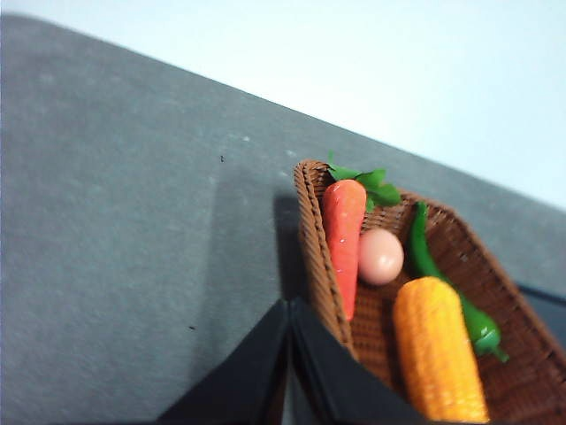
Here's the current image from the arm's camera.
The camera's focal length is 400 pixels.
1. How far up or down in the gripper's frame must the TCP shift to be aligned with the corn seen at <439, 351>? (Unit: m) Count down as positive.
0.100
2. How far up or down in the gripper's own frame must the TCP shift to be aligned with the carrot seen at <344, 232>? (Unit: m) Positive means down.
0.062
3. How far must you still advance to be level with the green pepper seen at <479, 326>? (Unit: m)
0.155
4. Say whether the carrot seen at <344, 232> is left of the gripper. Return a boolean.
false
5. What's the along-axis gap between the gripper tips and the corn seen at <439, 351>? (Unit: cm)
10.3
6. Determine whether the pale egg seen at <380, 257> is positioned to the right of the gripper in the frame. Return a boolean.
true
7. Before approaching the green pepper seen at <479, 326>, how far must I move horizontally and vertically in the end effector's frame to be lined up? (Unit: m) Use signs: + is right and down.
(0.144, 0.119)
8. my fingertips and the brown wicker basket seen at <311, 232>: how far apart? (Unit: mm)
169
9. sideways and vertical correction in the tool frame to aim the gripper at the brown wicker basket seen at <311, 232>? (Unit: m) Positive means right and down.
(0.015, 0.044)
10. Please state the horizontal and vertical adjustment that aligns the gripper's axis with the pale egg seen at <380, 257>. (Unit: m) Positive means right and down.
(0.075, 0.082)
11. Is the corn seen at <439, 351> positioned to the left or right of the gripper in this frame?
right
